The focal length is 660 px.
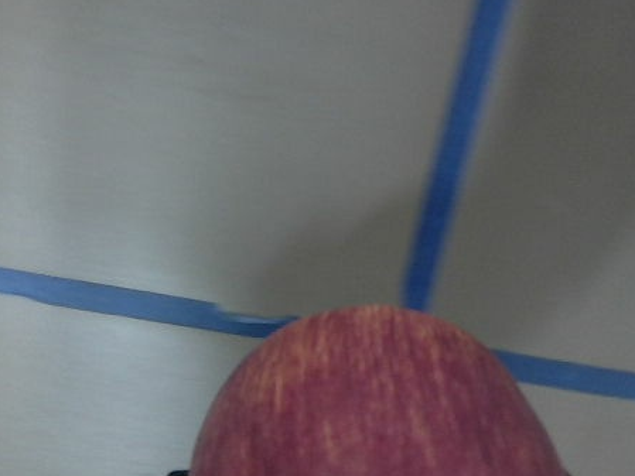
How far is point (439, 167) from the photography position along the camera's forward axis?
19.9cm

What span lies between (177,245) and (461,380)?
0.365ft

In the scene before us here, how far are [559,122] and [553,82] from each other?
1.2cm

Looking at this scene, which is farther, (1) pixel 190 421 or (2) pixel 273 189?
(1) pixel 190 421

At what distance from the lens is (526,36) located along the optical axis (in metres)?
0.188

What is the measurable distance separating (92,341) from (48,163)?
6.0 centimetres

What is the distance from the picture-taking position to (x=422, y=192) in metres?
0.201

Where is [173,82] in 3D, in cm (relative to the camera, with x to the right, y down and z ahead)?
(-4.2, -4.6, 19.3)

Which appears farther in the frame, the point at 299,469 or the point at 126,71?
the point at 126,71

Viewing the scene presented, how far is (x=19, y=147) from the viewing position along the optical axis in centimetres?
19.9

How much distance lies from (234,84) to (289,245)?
5.1 centimetres

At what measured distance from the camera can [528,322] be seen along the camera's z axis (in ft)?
0.694

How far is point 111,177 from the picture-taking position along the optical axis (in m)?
0.202

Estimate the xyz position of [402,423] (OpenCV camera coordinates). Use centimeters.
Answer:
(1.5, 3.2, 11.3)

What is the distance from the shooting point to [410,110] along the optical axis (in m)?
0.194

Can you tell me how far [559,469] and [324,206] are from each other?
0.340 feet

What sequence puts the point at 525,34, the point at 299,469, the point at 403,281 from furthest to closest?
the point at 403,281 → the point at 525,34 → the point at 299,469

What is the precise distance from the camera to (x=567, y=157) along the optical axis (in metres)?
0.197

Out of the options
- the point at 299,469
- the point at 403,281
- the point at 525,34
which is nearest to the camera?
the point at 299,469

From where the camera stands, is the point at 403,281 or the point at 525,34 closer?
the point at 525,34

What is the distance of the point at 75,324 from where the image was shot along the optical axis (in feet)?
0.706

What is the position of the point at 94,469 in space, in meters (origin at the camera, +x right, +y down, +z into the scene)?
(-0.079, 0.083, 0.230)

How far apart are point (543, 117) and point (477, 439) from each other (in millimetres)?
113
